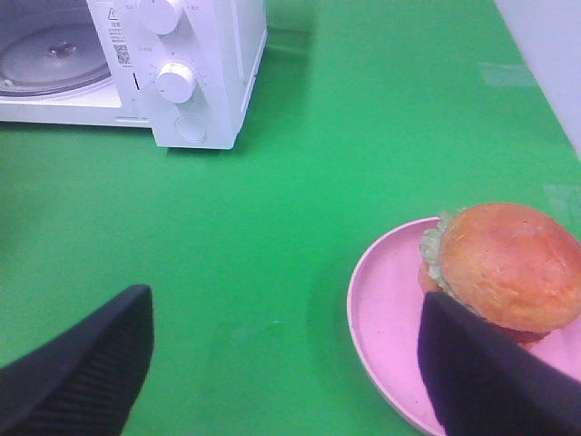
Measured sideways from the fingers, the position of the pink plate at pixel column 382, row 309 is 0.082 meters to the right.
To be in line with the burger at pixel column 508, row 263, the fingertips should slide 0.138 meters to the right.
In the pointing direction, the distance still to close between the jaws and the burger at pixel column 508, row 263 is 0.148 meters.
